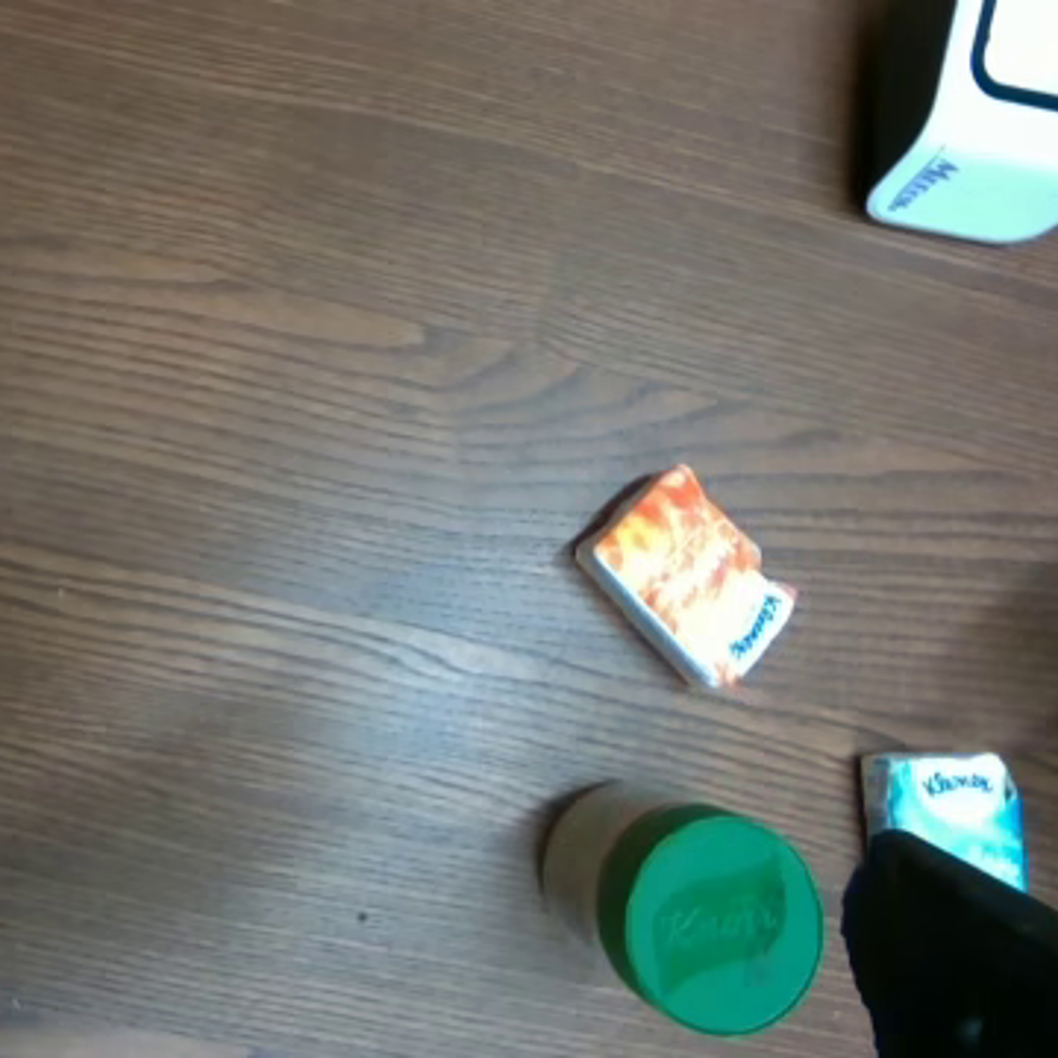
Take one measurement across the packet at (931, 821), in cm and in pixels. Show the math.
True size ~ 5.8 cm
Opposite edges: (868, 821), (1021, 821)
Apparent size = 1021 - 868 = 153 px
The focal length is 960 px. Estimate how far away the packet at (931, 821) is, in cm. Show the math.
Distance = focal length * true size / apparent size = 960 * 5.8 / 153 = 36.4 cm
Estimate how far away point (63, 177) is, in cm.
38.3
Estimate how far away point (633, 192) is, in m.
0.417
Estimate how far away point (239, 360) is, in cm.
38.2
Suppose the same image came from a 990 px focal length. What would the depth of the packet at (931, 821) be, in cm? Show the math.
Distance = focal length * true size / apparent size = 990 * 5.8 / 153 = 37.5 cm
